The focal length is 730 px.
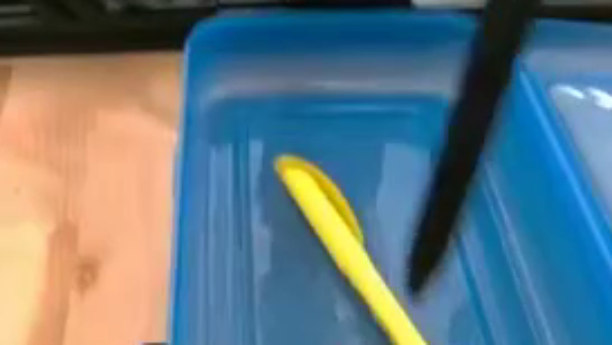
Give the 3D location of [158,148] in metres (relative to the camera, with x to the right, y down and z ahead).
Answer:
(-0.068, -0.011, 0.330)

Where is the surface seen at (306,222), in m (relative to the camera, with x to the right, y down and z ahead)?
(-0.001, 0.021, 0.298)

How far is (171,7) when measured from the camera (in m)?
0.373

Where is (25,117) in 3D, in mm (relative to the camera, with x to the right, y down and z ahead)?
(-136, -27, 339)

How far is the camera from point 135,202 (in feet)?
0.993

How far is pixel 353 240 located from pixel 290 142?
0.234ft

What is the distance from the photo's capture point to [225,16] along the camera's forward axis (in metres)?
0.347

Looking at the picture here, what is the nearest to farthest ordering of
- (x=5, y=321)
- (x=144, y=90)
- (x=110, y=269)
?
(x=5, y=321)
(x=110, y=269)
(x=144, y=90)

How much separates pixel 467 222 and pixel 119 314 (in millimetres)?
142

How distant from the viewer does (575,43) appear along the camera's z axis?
373 millimetres

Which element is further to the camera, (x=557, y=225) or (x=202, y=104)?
(x=202, y=104)

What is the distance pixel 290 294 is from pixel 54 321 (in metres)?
0.088

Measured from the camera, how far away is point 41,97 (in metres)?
0.352

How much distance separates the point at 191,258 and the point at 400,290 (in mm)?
78

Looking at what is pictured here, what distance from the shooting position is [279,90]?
36.2 centimetres

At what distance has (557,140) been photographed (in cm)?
29.7

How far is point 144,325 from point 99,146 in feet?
0.345

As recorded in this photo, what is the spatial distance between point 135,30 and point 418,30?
13.9 cm

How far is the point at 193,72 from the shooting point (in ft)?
1.062

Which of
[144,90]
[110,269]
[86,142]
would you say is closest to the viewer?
[110,269]

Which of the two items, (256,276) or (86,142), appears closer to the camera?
(256,276)

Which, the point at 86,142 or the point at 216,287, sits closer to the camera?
the point at 216,287

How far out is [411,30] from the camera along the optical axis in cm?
36.4
